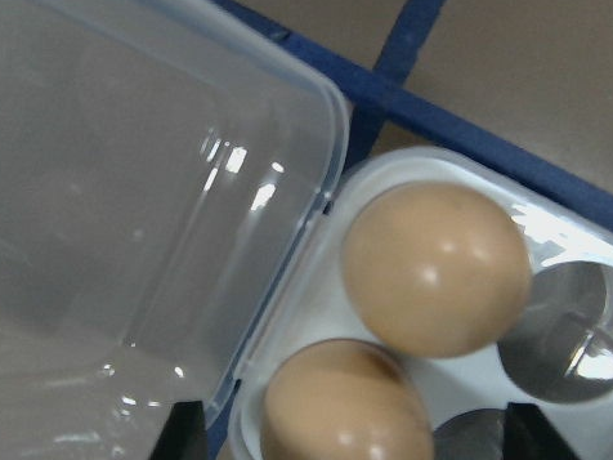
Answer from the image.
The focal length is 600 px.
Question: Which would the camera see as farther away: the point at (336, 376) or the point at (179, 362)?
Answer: the point at (179, 362)

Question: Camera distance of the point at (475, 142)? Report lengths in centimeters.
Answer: 17.4 centimetres

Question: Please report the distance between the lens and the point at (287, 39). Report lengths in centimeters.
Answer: 16.6 centimetres

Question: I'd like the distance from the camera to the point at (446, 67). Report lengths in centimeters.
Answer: 17.0 centimetres

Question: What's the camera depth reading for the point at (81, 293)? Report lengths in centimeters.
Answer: 17.7 centimetres

